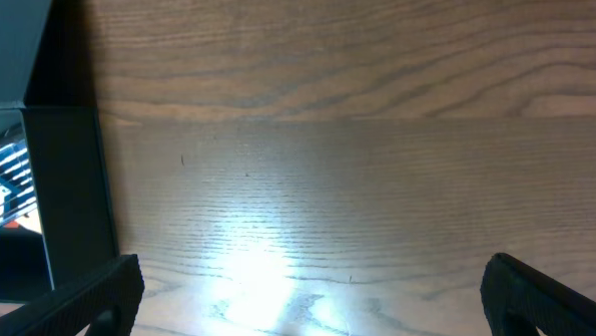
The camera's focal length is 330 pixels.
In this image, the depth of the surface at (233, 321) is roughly 365 mm.
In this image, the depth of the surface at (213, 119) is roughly 326 mm.
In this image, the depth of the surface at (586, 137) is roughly 277 mm.
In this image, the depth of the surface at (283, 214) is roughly 333 mm.
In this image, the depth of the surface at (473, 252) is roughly 310 mm.
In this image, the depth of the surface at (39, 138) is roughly 281 mm.
